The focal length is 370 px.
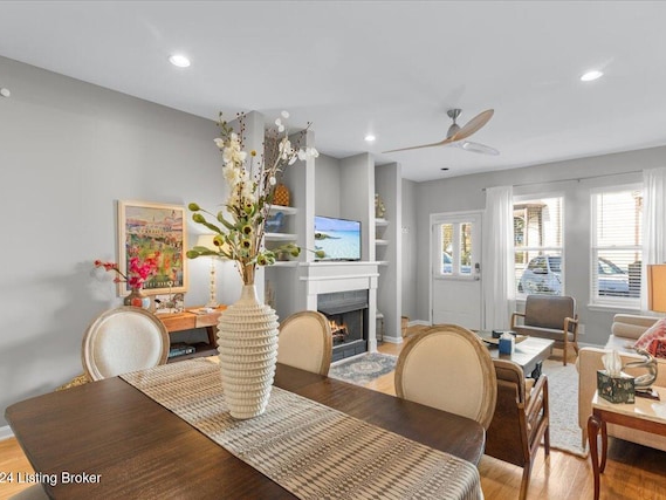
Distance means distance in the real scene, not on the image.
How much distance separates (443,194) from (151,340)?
221 inches

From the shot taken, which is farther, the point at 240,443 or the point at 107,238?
the point at 107,238

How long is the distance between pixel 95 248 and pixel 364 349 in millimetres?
3246

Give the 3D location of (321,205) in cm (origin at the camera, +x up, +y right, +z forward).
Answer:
(61, -16, 506)

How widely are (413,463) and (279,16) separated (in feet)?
7.69

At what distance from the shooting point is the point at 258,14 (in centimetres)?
216

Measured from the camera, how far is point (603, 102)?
329 centimetres

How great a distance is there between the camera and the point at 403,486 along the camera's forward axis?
84 cm

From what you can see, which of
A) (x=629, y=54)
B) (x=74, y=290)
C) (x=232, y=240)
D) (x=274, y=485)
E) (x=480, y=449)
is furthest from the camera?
(x=74, y=290)

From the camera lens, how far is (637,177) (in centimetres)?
466

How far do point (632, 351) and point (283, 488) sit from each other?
3382 millimetres

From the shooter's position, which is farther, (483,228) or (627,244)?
(483,228)

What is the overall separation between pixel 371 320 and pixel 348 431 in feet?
12.8

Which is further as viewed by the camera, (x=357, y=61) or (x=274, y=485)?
(x=357, y=61)

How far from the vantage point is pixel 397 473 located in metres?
0.89

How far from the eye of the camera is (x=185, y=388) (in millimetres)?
1512

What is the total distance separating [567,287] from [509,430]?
4.24m

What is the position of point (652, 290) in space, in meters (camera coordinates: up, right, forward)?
(-0.21, 1.68, 1.88)

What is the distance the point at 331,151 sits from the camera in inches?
195

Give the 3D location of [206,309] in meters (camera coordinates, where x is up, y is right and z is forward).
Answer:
(-0.56, -1.17, 3.47)

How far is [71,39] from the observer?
2.46 m

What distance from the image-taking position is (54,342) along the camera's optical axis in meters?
2.91

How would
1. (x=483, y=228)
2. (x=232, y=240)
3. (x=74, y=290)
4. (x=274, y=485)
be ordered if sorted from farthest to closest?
(x=483, y=228) → (x=74, y=290) → (x=232, y=240) → (x=274, y=485)
